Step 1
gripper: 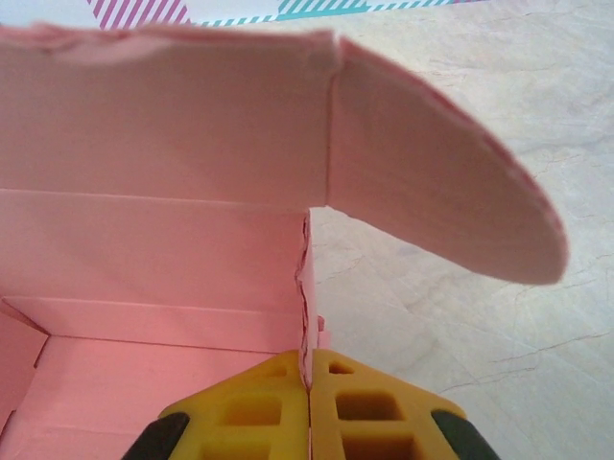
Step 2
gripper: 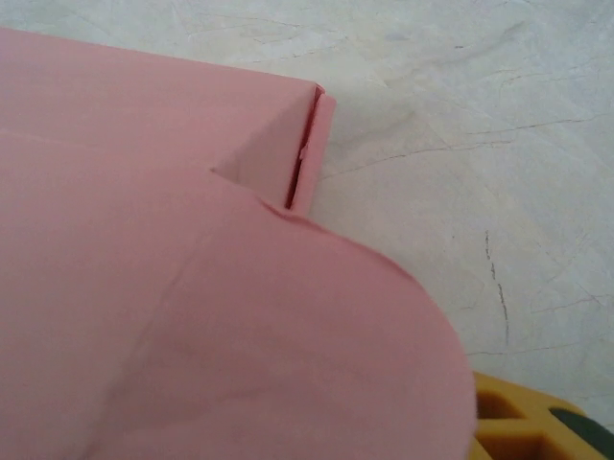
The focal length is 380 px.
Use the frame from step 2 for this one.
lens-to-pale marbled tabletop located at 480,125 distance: 18 centimeters
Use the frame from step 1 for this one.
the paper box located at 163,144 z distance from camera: 7 centimeters
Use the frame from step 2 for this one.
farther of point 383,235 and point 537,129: Point 537,129
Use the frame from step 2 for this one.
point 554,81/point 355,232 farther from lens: Point 554,81
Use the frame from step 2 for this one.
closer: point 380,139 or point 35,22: Point 380,139
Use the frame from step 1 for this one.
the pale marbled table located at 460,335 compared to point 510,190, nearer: Point 510,190
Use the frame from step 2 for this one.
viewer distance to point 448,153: 17 centimeters
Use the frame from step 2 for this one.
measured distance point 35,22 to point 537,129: 27 centimeters
